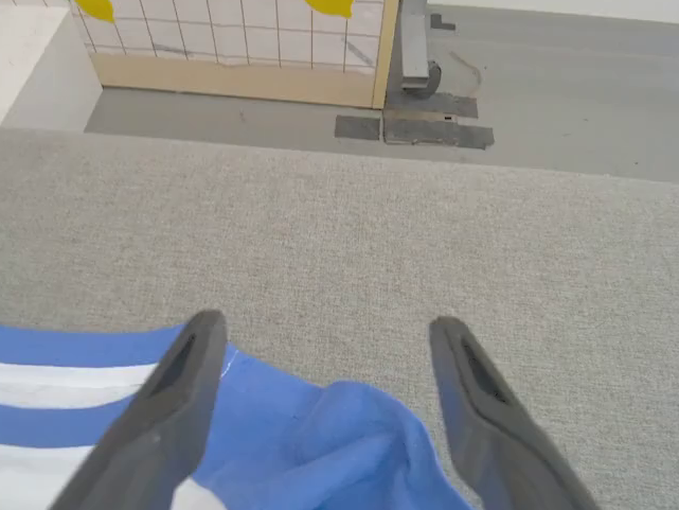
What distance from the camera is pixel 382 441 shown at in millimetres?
191

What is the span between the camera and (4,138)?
0.334 meters

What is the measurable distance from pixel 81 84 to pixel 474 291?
77.4 centimetres

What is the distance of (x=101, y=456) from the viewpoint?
0.221ft

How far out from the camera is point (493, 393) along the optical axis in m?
0.088

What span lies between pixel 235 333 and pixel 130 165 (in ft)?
0.473

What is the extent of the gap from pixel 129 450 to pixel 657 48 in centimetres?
119.4

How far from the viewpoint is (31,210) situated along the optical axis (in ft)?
0.946

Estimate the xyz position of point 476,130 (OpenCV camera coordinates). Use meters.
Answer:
(0.223, -0.201, 0.875)

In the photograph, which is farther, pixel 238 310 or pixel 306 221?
pixel 306 221

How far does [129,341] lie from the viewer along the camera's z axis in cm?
23.8

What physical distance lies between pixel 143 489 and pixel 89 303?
210 millimetres

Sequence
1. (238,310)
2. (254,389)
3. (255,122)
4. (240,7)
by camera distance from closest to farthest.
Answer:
1. (254,389)
2. (238,310)
3. (240,7)
4. (255,122)

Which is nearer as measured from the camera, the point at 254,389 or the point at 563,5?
the point at 254,389

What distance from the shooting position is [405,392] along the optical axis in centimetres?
23.8

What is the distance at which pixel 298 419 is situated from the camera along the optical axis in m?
0.220

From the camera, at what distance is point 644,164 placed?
0.873m

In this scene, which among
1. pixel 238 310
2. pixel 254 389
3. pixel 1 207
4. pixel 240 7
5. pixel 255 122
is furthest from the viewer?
pixel 255 122

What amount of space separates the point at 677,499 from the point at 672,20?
946 mm

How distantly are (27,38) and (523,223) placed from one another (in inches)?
29.32

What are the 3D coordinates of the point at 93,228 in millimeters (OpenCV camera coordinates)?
(-136, -15, 282)

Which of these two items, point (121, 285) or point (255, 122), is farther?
point (255, 122)

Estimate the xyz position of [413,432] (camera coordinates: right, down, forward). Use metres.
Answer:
(0.027, 0.063, 0.186)
